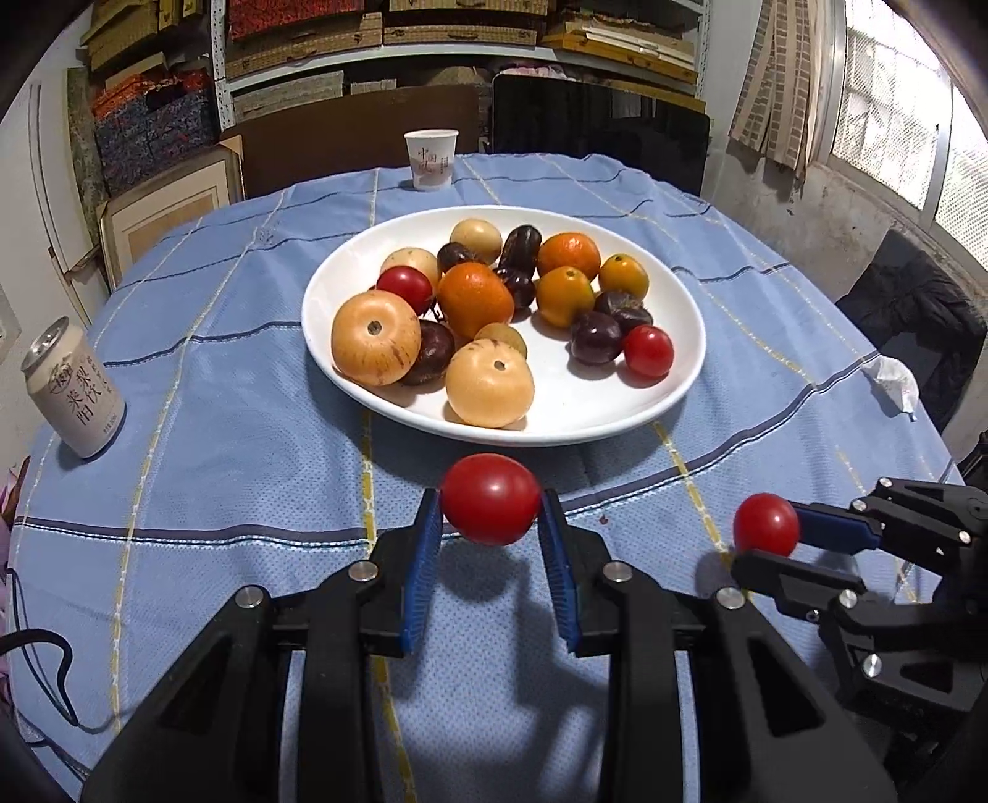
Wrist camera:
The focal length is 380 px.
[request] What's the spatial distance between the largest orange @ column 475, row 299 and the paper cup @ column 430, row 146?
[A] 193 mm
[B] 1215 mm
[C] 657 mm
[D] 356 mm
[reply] D
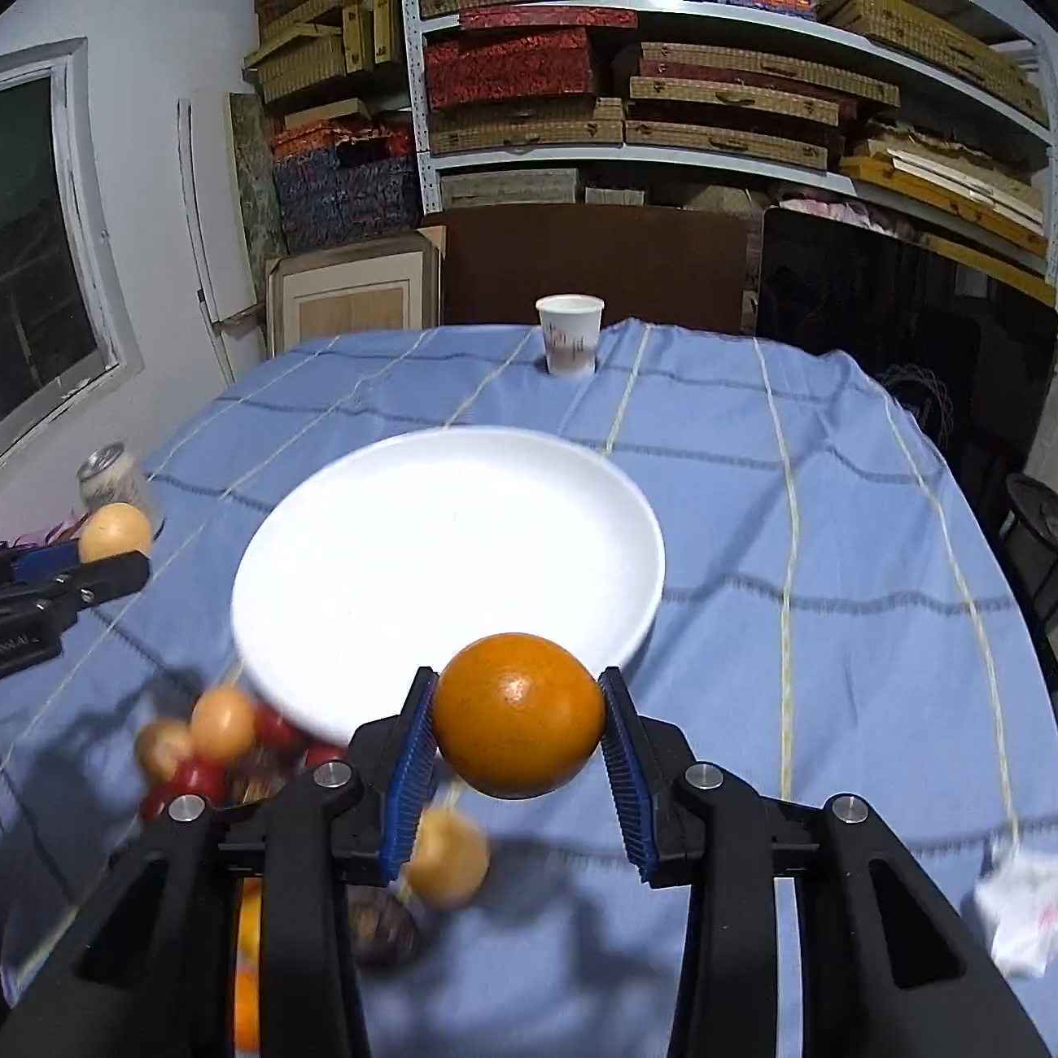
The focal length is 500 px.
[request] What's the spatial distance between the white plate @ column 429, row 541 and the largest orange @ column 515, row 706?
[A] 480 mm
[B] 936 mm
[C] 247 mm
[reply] C
